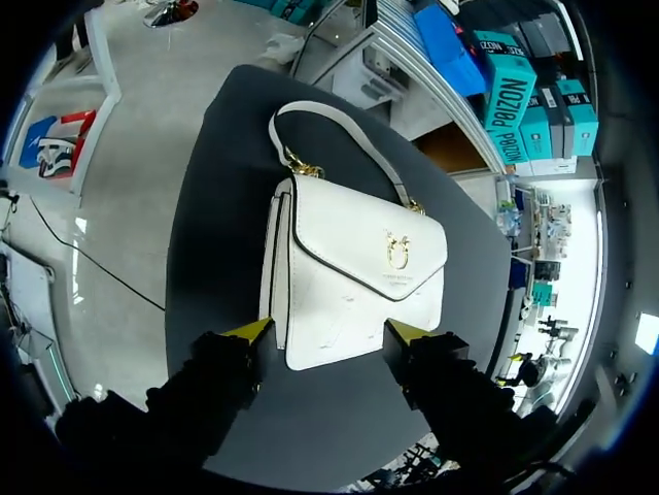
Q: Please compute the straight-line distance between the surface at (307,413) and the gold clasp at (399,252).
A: 8.3 inches
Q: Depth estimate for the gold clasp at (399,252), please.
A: 7.0 inches
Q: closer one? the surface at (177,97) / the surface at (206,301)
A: the surface at (206,301)
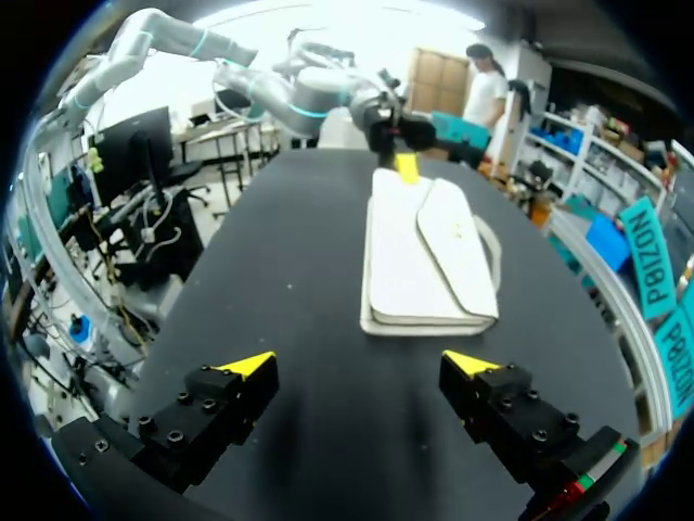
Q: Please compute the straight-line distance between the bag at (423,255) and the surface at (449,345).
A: 3.8 inches
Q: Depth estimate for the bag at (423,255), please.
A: 8.2 inches
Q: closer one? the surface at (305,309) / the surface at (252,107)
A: the surface at (305,309)
